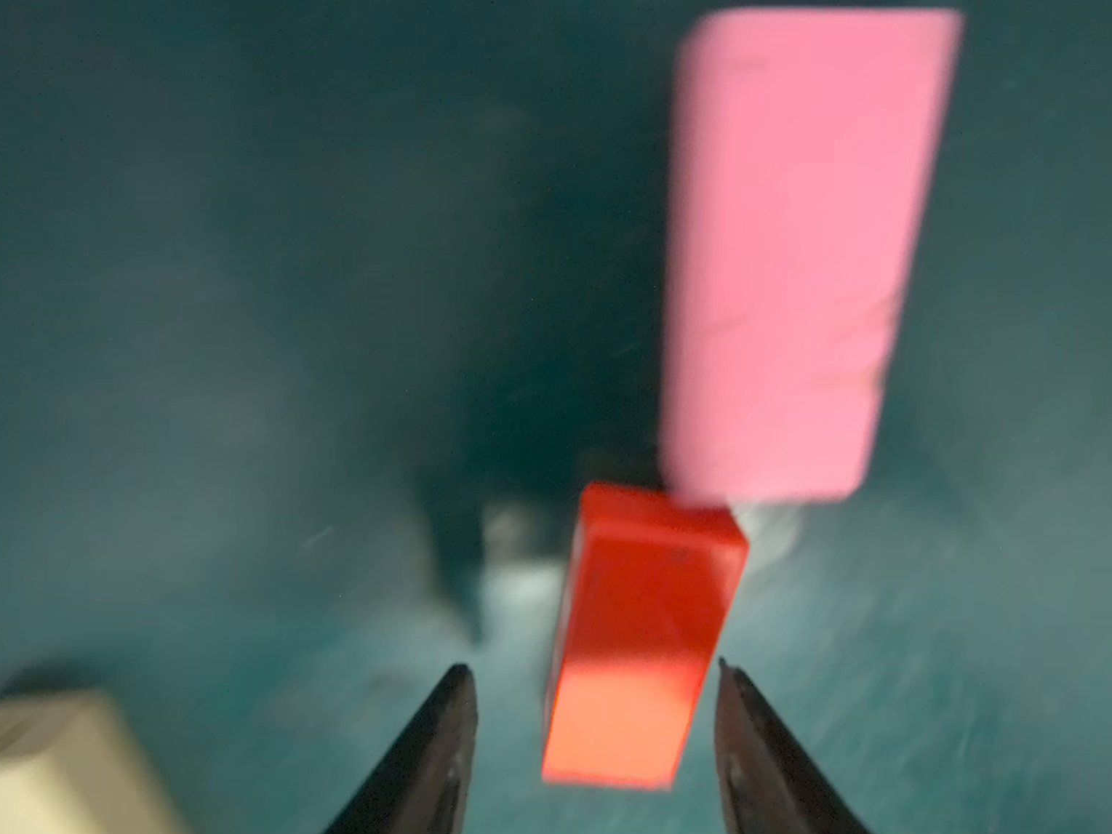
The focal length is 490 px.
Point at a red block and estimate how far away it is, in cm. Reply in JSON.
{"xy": [657, 555], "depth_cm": 7.5}
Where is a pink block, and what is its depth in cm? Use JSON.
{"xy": [807, 92], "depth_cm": 5.7}
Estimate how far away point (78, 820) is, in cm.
9.9
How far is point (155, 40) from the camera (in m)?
0.064
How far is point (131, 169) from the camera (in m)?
0.069
